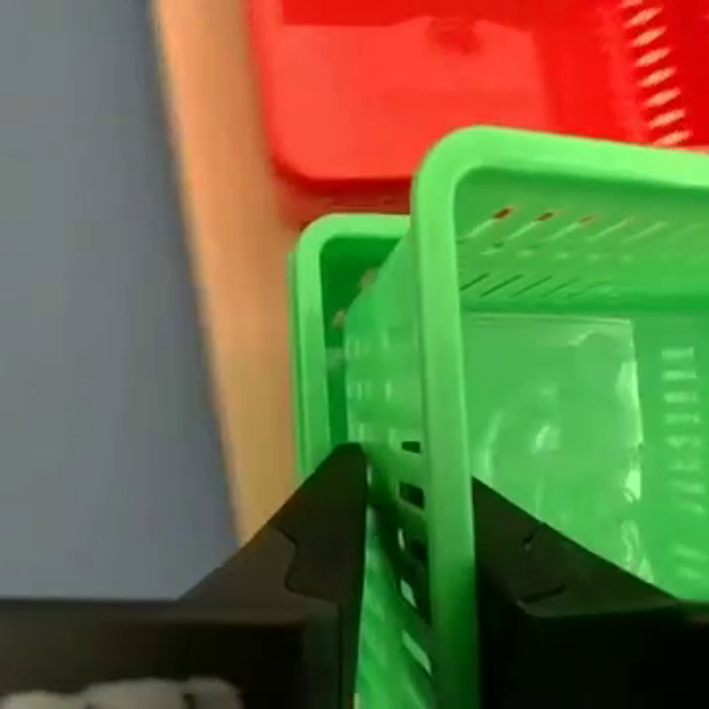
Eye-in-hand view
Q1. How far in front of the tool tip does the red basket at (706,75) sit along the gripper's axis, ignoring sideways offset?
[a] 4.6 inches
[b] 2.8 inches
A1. [a]

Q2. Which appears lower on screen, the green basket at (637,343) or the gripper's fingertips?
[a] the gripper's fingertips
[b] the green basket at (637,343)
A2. [a]

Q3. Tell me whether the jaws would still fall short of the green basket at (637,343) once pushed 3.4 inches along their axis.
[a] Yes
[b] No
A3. [b]

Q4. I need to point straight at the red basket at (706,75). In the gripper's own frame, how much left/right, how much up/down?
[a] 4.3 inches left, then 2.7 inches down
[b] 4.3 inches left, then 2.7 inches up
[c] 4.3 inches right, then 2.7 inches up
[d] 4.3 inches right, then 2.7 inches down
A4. [c]

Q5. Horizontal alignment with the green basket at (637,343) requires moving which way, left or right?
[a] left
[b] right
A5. [b]

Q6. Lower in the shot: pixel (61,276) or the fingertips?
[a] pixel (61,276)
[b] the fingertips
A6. [b]

